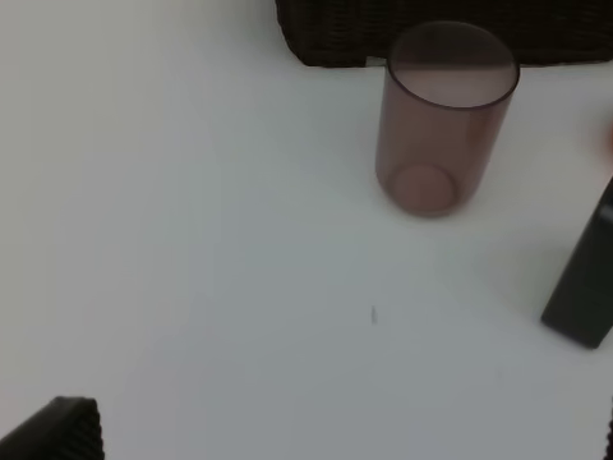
- From the surface at (372, 23), how far is the surface at (413, 272) in cm?
- approximately 16.3 cm
- Tell me the distance between the camera and the surface at (552, 205). Use cm.
- approximately 46.7 cm
- How far away does the surface at (515, 40) sit from the point where this was shot in cm?
- approximately 50.3 cm
- What's the distance from my viewpoint to the surface at (413, 272) in cm?
- approximately 43.6 cm
- Along the viewing direction, how far away is the surface at (224, 298) in cm?
- approximately 42.1 cm
- How far from the camera would you say the surface at (372, 23) is in cm?
- approximately 48.6 cm
- How much is the distance from the surface at (522, 193) to the surface at (552, 205) in cm?
- approximately 1.9 cm
